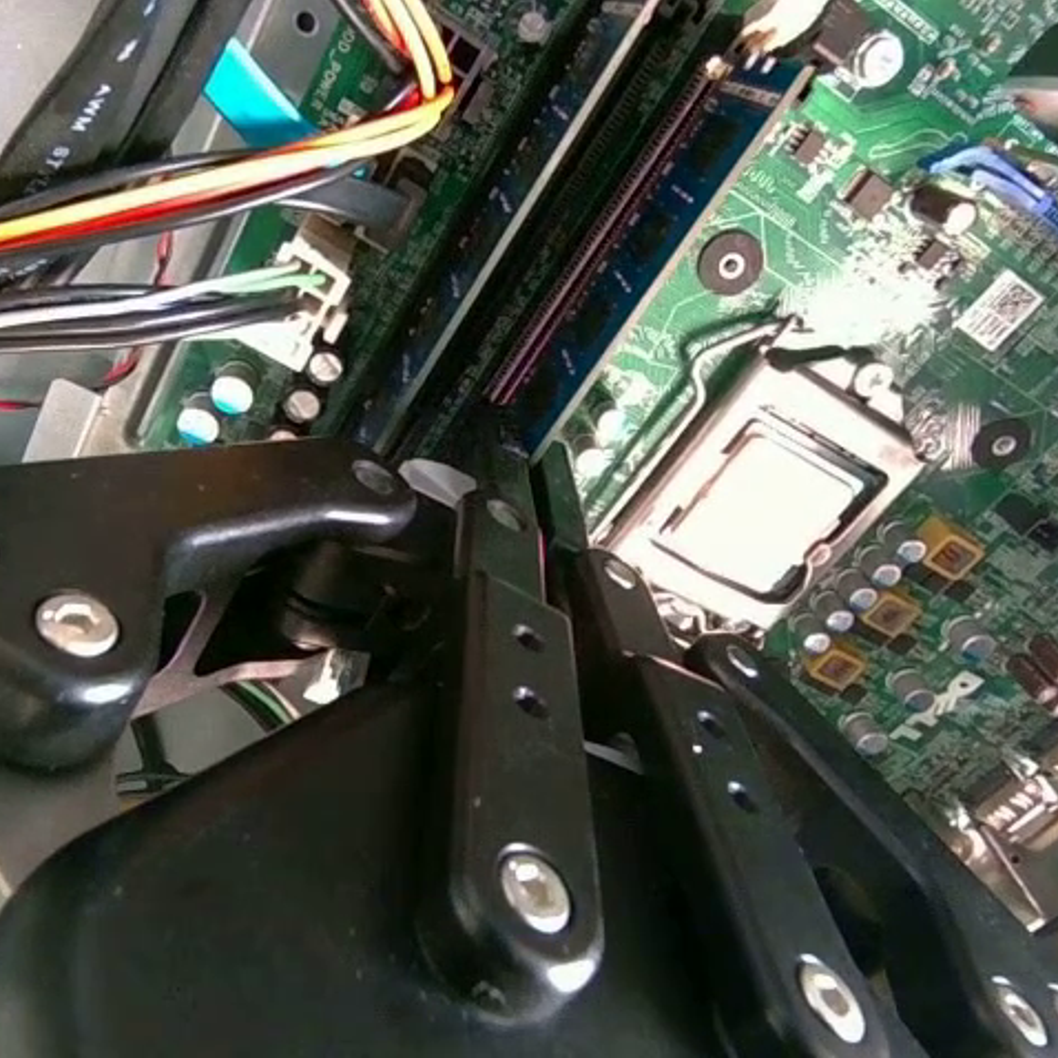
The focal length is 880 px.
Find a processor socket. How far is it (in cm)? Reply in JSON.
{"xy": [791, 465], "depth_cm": 17.8}
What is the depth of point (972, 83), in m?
0.145
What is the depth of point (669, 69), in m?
0.137
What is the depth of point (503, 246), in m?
0.129
